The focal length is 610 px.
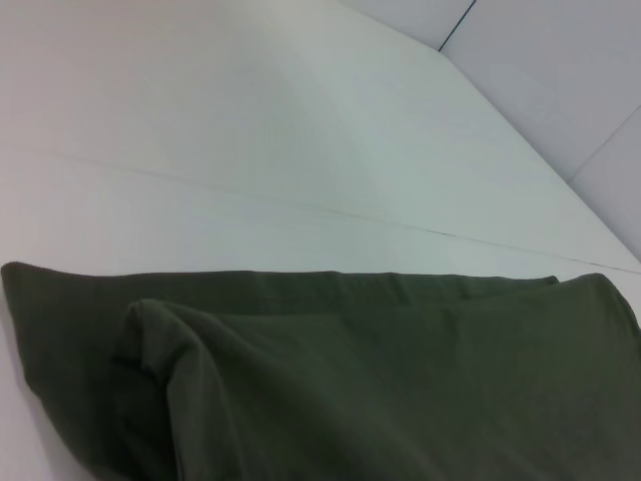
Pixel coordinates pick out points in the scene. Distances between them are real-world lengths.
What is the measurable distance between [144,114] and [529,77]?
32.14 inches

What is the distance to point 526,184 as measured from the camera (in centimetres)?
84.7

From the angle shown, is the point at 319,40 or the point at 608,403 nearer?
the point at 608,403

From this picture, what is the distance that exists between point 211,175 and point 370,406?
19.1cm

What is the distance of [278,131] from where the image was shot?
1.753 ft

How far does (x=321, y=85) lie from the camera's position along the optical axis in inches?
26.82

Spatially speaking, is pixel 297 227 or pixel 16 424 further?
pixel 297 227

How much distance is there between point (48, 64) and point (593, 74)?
84.6 centimetres

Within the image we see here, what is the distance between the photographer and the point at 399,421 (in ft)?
1.113

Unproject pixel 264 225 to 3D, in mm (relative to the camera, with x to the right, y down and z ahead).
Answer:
(-33, -12, 412)

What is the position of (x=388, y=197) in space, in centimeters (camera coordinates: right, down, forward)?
(6.8, -4.2, 56.0)

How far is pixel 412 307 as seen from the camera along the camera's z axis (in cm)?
43.9

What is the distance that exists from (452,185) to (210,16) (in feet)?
1.040

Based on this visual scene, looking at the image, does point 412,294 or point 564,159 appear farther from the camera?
point 564,159

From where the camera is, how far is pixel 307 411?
0.307 metres

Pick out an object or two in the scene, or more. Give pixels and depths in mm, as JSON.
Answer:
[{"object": "shirt", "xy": [401, 381], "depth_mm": 367}]

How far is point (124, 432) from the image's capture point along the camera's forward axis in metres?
0.242

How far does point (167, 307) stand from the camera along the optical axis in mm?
298
